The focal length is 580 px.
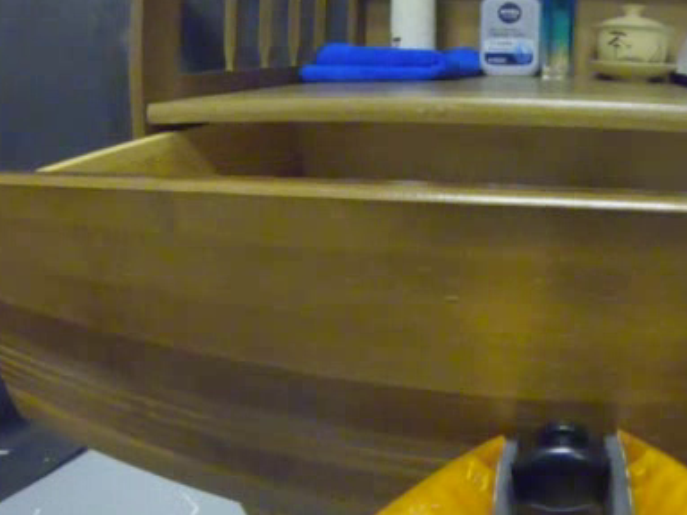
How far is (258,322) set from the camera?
170mm

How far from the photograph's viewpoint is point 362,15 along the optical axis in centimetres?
61.3

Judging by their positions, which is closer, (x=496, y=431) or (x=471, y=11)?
(x=496, y=431)

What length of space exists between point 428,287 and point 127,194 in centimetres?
10.5

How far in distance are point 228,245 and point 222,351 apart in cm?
4.1

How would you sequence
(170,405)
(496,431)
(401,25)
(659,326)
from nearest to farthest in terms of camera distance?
(659,326), (496,431), (170,405), (401,25)

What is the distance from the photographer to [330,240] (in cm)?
15.0

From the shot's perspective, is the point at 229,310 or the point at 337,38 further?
the point at 337,38

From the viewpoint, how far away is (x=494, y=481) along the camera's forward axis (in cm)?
12.4

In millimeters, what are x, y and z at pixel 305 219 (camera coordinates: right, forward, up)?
(-10, 151, 11)

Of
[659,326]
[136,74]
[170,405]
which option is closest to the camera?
[659,326]

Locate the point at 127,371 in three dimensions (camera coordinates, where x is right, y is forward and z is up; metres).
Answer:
(-0.087, 0.207, -0.049)

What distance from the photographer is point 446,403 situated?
0.492ft

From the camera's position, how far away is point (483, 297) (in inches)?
5.32

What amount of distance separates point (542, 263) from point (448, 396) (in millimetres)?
51

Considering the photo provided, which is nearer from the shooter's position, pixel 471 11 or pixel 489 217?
pixel 489 217

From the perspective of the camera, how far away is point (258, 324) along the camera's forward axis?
6.69 inches

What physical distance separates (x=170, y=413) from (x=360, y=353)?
9.8cm

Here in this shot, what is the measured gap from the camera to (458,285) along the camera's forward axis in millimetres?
137

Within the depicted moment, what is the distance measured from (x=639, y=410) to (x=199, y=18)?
3.847 ft

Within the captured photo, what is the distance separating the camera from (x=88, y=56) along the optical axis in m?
1.113

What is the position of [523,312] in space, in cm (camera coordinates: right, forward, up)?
(4.2, 13.2, -1.5)

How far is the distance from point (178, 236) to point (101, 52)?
1173mm
